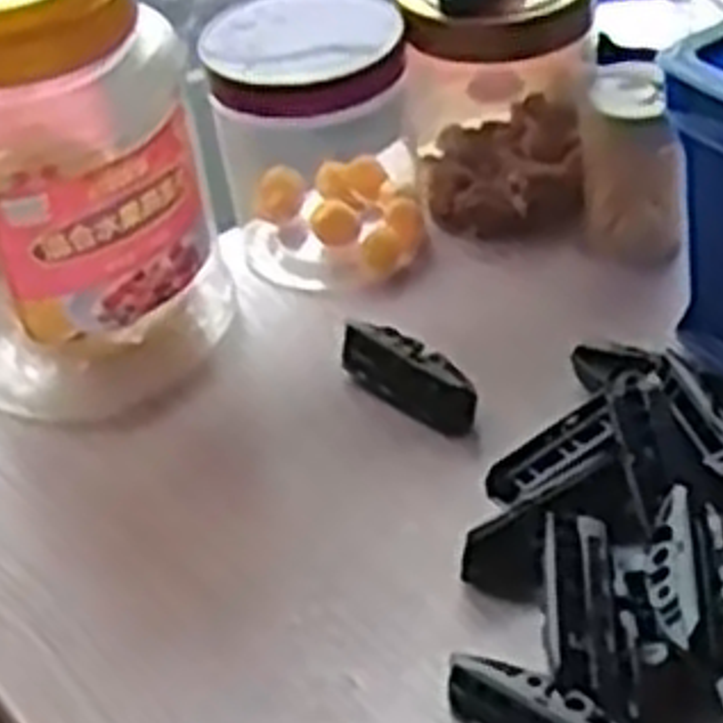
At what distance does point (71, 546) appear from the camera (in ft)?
1.805

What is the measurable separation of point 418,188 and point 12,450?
0.215m

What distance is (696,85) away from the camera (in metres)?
0.513

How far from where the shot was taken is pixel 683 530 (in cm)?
46.7

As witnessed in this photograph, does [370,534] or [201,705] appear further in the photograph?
[370,534]

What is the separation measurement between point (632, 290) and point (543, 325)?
0.042m

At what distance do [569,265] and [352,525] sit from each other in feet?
0.573

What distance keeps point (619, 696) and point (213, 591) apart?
0.162m

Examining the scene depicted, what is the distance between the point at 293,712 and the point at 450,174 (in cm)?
29.4

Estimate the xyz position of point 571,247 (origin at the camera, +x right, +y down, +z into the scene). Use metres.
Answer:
(0.094, -0.051, 0.655)

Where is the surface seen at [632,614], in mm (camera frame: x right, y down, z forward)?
(88, 82, 461)

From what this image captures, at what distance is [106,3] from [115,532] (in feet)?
0.623

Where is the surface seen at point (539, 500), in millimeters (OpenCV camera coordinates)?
(61, 48, 497)

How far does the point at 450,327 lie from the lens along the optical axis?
0.644m

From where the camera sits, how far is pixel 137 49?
0.554 m

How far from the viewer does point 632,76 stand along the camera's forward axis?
636mm

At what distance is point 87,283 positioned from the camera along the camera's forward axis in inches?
22.47

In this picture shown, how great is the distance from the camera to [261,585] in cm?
53.3

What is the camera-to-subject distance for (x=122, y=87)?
559 millimetres
